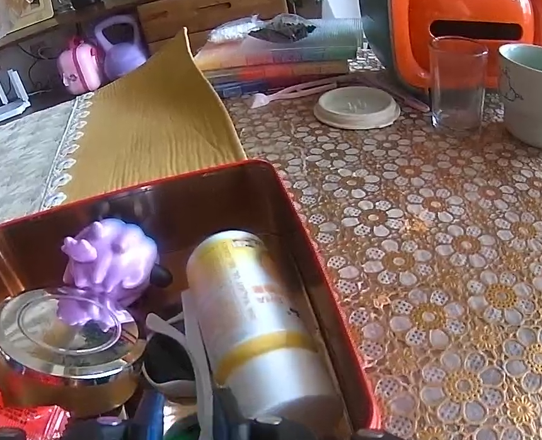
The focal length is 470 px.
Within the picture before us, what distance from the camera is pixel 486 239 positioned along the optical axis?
0.287m

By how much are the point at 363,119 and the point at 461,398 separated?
27.9 cm

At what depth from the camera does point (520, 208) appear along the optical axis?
1.010ft

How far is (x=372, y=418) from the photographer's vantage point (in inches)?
5.24

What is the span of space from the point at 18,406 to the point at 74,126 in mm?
437

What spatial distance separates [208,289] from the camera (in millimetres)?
208

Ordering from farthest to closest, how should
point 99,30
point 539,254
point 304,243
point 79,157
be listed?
point 99,30 → point 79,157 → point 539,254 → point 304,243

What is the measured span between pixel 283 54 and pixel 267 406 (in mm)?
425

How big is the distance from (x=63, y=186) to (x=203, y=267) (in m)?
0.259

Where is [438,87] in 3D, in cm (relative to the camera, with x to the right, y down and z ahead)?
(15.5, -12.2, 39.9)

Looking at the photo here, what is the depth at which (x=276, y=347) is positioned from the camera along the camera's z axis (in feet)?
0.560

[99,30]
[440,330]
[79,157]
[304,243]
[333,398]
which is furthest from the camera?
[99,30]

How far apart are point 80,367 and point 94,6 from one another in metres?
1.778

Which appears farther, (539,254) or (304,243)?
(539,254)

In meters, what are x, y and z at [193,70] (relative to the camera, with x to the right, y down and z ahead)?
(-0.082, -0.169, 0.506)

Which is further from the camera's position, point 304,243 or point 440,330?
point 440,330

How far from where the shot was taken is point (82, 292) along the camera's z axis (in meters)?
0.225

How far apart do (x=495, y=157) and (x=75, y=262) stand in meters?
0.331

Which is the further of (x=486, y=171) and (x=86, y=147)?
(x=86, y=147)

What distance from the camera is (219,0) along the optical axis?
4.849 ft

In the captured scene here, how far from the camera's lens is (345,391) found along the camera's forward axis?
159 millimetres

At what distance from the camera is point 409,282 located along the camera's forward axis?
26.6 centimetres

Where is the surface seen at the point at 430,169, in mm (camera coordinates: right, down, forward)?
(127, -42, 358)
